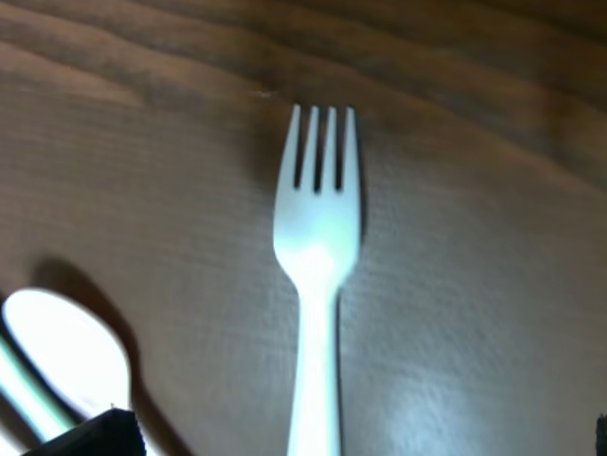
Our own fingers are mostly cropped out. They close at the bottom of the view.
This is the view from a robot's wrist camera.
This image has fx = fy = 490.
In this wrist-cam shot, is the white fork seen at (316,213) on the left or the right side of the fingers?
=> Left
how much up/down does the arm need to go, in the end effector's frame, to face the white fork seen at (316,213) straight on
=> 0.9 inches up
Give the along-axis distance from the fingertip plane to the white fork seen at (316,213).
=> 2.5 inches
